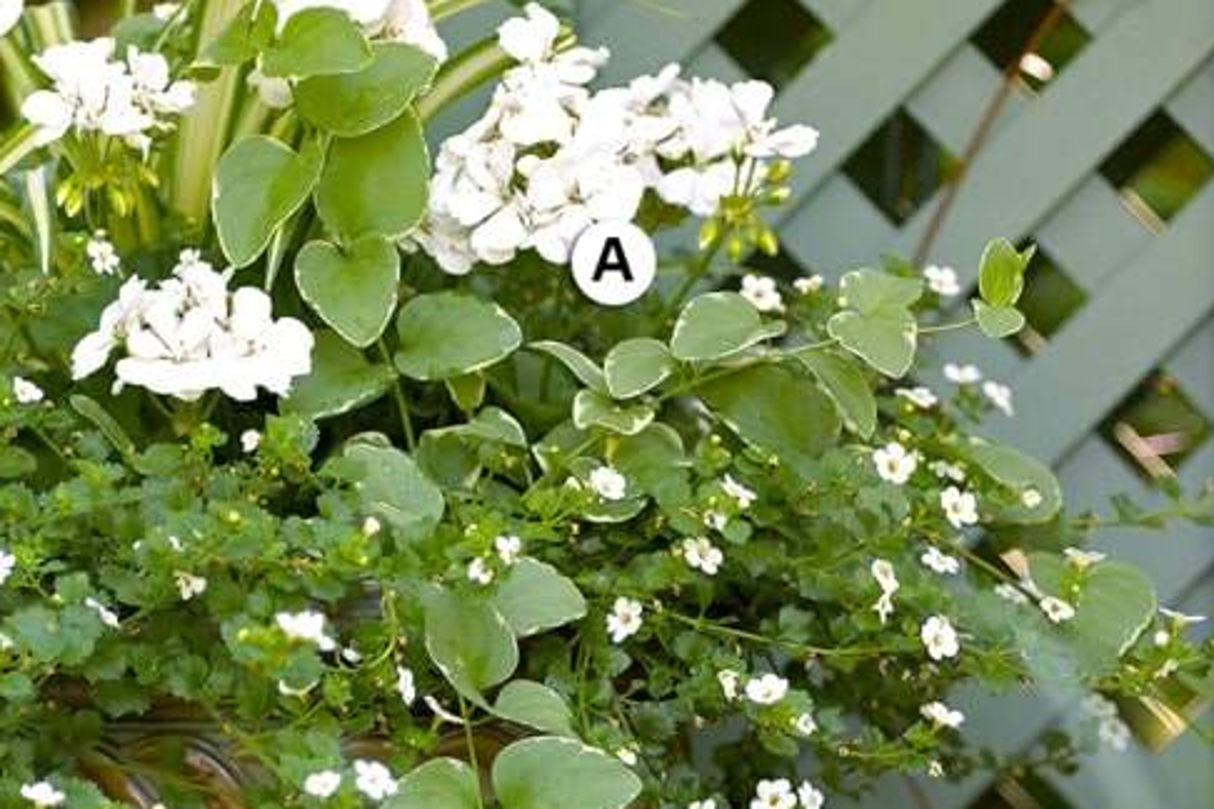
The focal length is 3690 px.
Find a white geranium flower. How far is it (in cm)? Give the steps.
Pixel: (196, 338)
Endpoints: (86, 335), (310, 345)
Size in pixels = √((310 − 86)² + (345 − 335)²) = 224 px
Actual size ≈ 10.2 cm
Distance from the camera = focal length × actual size / size in pixels = 3690 × 10.2 / 224 = 168.0 cm
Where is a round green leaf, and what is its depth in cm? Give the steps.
Pixel: (558, 790)
Endpoints: (495, 795), (638, 782)
Size in pixels = √((638 − 495)² + (795 − 782)²) = 144 px
Actual size ≈ 6.3 cm
Distance from the camera = focal length × actual size / size in pixels = 3690 × 6.3 / 144 = 161.4 cm
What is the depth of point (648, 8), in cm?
207.7
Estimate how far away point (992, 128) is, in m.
2.07
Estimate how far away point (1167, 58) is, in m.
2.04
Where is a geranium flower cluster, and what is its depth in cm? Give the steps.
Pixel: (590, 151)
Endpoints: (430, 186), (810, 131)
Size in pixels = √((810 − 430)² + (186 − 131)²) = 384 px
Actual size ≈ 18.4 cm
Distance from the camera = focal length × actual size / size in pixels = 3690 × 18.4 / 384 = 176.8 cm
